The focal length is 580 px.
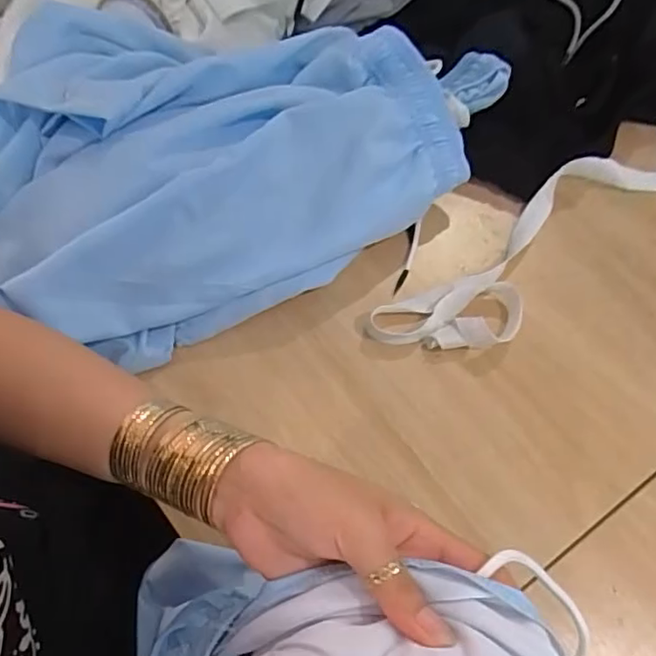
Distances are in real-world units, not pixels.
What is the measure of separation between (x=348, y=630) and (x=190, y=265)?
305mm

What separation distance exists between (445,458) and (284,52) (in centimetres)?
36.4

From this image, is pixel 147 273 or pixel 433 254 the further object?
pixel 433 254

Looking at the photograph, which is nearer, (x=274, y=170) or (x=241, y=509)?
(x=241, y=509)

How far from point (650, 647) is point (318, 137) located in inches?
17.30

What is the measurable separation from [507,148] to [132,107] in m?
0.339

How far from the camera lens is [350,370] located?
485 mm

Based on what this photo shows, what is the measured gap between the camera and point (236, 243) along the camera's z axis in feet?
1.496

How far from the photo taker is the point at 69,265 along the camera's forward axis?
0.421 metres

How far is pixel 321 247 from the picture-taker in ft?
1.571

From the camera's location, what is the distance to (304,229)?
1.543ft

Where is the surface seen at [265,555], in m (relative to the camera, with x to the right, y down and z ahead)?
(-0.029, 0.107, 0.256)

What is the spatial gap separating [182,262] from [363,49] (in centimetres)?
24.6

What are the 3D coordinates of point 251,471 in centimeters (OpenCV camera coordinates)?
(-3.7, 6.8, 26.5)

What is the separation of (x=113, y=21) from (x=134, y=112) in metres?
0.109

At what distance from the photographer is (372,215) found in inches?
19.48

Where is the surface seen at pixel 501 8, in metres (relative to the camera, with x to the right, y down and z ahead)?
(0.156, -0.283, 0.611)

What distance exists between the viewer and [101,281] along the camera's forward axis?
1.423 feet

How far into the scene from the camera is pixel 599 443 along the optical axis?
0.466 meters

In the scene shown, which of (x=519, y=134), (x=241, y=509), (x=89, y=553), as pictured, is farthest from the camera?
(x=519, y=134)

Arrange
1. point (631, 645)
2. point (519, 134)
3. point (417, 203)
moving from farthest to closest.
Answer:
point (519, 134) > point (417, 203) > point (631, 645)

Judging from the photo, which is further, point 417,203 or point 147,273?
point 417,203

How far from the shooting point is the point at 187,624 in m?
0.314
